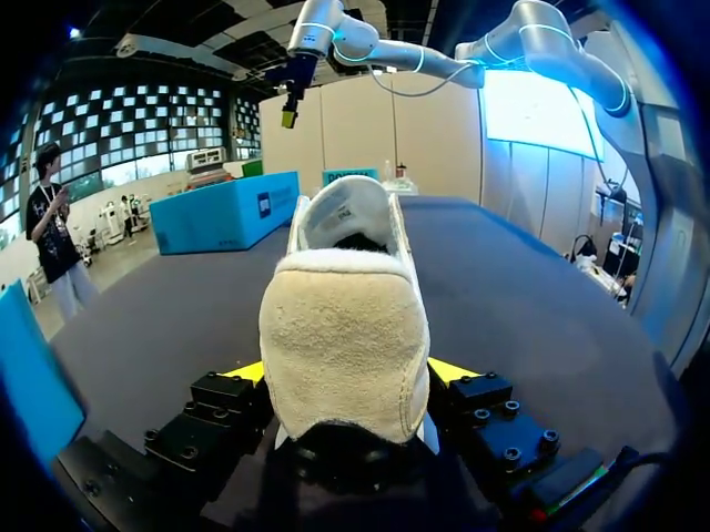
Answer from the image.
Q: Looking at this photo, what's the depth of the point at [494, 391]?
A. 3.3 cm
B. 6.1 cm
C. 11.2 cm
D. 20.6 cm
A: B
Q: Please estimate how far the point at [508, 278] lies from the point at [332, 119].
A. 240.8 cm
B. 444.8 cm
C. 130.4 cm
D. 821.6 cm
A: A
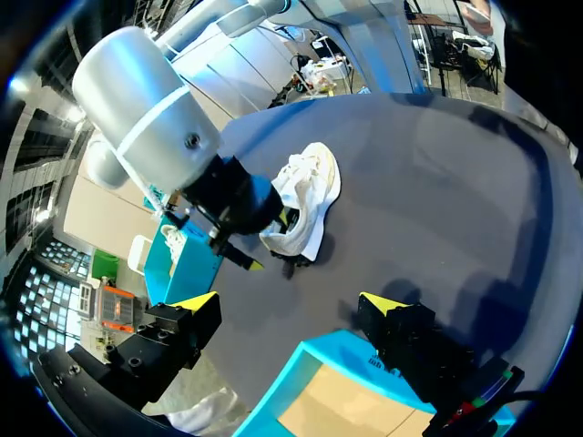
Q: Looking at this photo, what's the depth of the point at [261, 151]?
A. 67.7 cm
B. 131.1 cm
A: A
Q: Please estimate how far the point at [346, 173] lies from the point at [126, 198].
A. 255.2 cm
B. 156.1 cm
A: A
